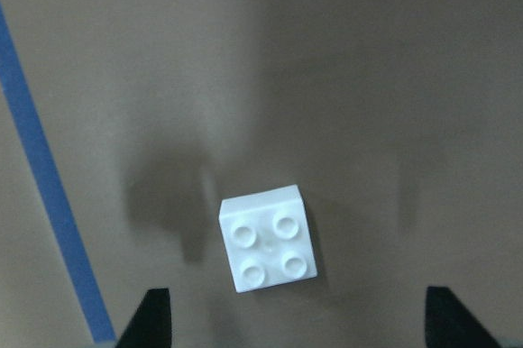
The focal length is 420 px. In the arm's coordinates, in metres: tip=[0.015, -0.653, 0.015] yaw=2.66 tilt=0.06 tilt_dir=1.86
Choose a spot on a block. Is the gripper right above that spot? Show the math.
Block: at (263, 225)
Where the gripper would land: (299, 289)
Error right in the image ≈ -0.013 m
Error up in the image ≈ 0.026 m
Image right, in the arm's axes = (cos(yaw), sin(yaw)) = (cos(2.66), sin(2.66)) = (-0.886, 0.463)
Image up, in the arm's axes = (-sin(yaw), cos(yaw)) = (-0.463, -0.886)
Move = error right × image right + error up × image up = -0.013 × (-0.886, 0.463) + 0.026 × (-0.463, -0.886) = (-0.001, -0.029) m
Target = tip + move = (0.015, -0.653) + (-0.001, -0.029) = (0.014, -0.682) m
Distance to move = √((-0.001)² + (-0.029)²) = 0.029 m
Lined up (within 0.02 m)? 0.029 ≥ 0.02, so no
